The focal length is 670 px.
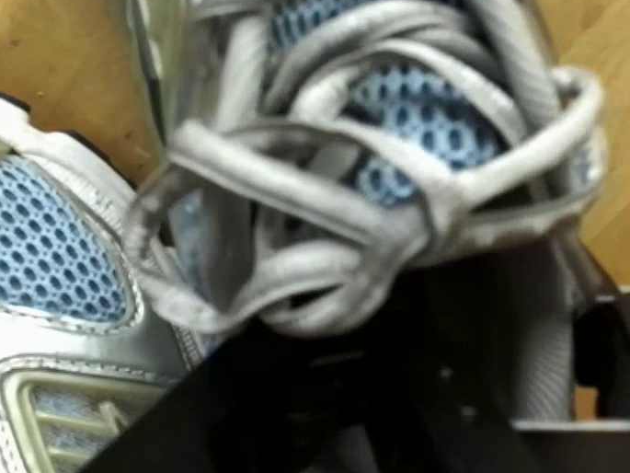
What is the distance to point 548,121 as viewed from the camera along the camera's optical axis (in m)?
0.096

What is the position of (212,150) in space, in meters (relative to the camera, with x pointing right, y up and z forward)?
(-0.014, 0.012, 0.096)

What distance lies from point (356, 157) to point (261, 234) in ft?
0.061

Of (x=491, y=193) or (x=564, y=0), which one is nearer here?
(x=491, y=193)

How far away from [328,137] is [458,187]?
1.9 centimetres

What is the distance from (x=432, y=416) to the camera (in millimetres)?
89

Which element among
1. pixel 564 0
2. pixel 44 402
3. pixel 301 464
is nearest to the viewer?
pixel 301 464

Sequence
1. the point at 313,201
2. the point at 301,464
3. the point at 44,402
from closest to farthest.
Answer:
1. the point at 313,201
2. the point at 301,464
3. the point at 44,402

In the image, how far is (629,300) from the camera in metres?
0.127

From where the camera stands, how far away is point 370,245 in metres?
0.091

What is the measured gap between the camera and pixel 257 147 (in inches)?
3.81

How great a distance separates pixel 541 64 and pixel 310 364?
6.2cm

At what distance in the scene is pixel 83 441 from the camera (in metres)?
0.161

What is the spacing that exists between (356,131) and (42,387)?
10.7 centimetres

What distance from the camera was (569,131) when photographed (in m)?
0.095

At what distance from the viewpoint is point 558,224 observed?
0.103m

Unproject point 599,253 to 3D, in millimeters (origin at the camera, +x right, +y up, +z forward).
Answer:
(94, -6, 217)

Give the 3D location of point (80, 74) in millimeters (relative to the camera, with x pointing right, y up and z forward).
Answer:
(-68, 48, 200)

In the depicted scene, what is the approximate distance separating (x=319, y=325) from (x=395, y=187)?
2.3cm

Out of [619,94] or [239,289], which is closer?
[239,289]

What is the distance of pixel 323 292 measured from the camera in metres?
0.097

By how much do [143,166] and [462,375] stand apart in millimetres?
139
